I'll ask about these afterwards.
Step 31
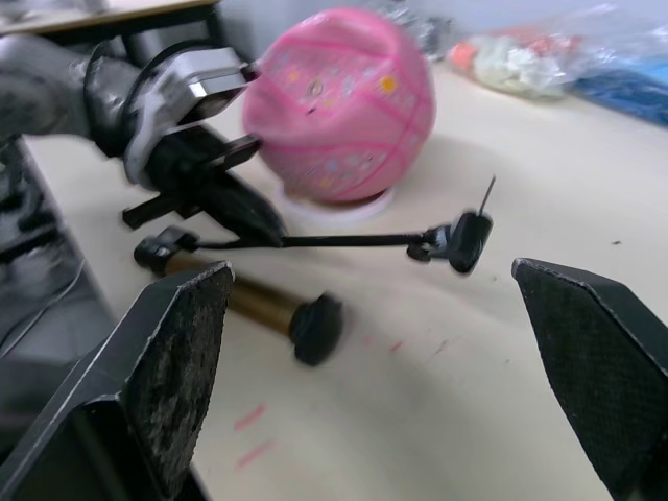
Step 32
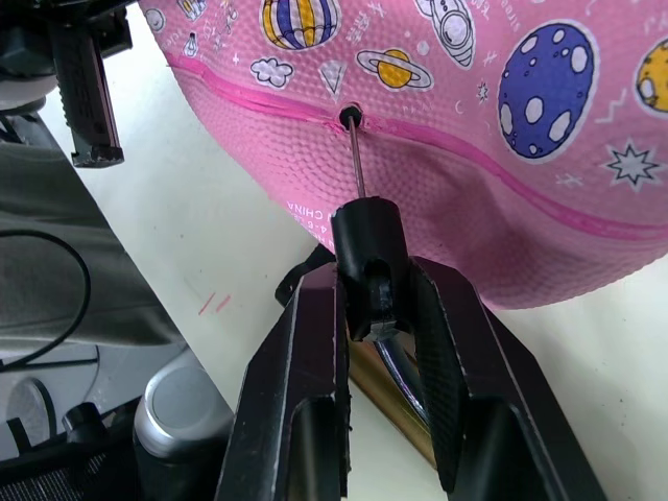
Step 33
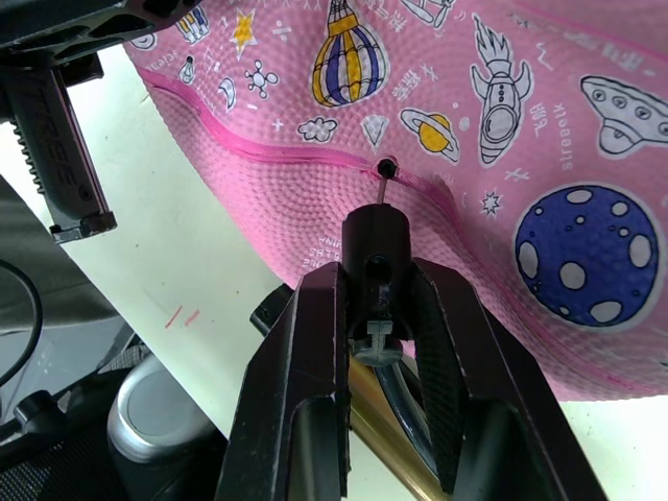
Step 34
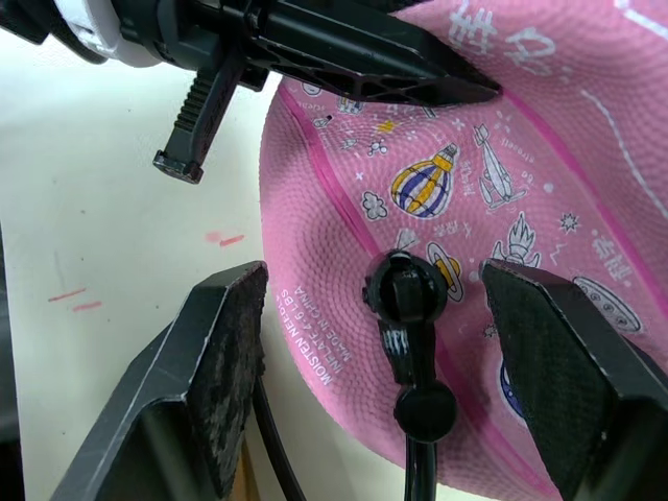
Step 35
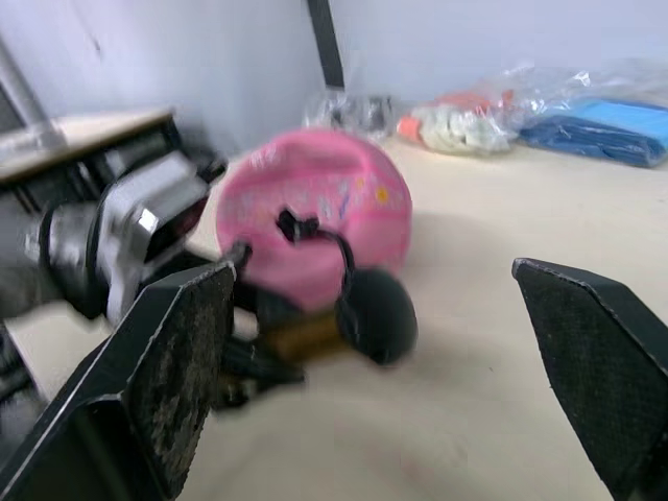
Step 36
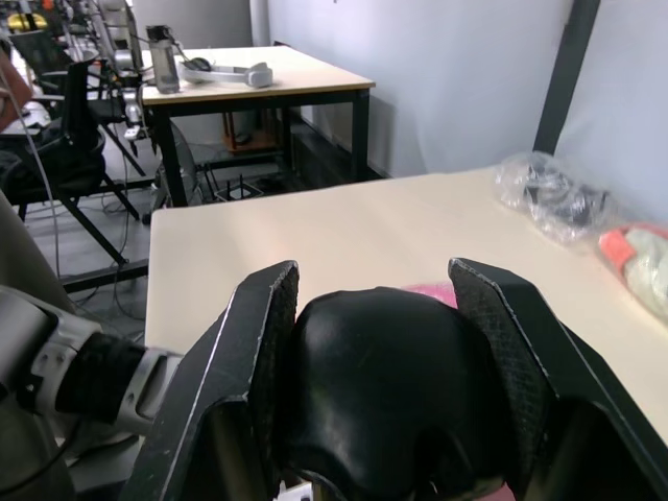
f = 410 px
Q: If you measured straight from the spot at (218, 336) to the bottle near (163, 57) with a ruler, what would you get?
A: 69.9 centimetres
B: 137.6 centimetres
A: B: 137.6 centimetres
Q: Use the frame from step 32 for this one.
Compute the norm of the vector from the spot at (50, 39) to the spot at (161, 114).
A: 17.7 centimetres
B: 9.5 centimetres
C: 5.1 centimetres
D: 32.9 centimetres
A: A: 17.7 centimetres
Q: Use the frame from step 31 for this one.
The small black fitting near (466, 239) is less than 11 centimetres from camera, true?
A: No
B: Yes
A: A: No
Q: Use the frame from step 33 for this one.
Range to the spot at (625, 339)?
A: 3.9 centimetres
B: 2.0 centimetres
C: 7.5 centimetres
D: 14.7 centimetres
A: C: 7.5 centimetres
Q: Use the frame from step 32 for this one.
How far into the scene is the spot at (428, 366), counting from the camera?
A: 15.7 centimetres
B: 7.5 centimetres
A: B: 7.5 centimetres
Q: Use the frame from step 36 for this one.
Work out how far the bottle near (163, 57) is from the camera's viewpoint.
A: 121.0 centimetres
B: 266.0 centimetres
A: A: 121.0 centimetres
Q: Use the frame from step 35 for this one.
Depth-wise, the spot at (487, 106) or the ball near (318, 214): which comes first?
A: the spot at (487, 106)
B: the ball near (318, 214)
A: B: the ball near (318, 214)
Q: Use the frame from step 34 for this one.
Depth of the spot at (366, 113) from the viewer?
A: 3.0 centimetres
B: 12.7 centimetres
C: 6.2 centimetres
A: B: 12.7 centimetres
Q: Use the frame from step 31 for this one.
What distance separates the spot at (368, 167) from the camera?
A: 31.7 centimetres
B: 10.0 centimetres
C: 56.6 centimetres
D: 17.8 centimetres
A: A: 31.7 centimetres
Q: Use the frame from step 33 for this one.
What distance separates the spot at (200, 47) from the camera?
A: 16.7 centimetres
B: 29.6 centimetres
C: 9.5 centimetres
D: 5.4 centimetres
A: C: 9.5 centimetres
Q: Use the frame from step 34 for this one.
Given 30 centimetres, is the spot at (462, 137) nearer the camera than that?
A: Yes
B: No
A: A: Yes
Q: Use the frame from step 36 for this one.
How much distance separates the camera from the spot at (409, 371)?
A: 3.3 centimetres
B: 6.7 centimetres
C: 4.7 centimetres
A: B: 6.7 centimetres
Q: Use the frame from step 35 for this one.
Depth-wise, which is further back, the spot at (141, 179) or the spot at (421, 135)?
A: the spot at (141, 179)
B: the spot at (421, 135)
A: B: the spot at (421, 135)
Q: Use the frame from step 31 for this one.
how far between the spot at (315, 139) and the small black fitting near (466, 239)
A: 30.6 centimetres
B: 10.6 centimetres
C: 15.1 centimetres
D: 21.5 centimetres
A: C: 15.1 centimetres
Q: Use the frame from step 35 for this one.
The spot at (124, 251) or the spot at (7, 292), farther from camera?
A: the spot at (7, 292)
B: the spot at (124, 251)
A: A: the spot at (7, 292)
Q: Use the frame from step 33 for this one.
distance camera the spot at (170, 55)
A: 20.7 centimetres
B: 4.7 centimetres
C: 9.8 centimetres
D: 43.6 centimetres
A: C: 9.8 centimetres
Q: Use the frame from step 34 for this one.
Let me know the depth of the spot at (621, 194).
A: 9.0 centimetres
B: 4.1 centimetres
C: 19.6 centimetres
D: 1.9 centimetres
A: A: 9.0 centimetres
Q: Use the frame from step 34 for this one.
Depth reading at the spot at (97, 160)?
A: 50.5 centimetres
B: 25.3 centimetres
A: B: 25.3 centimetres
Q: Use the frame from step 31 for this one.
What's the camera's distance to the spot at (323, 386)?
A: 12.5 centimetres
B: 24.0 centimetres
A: B: 24.0 centimetres
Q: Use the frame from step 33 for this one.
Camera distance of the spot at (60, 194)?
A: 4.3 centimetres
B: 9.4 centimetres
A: B: 9.4 centimetres
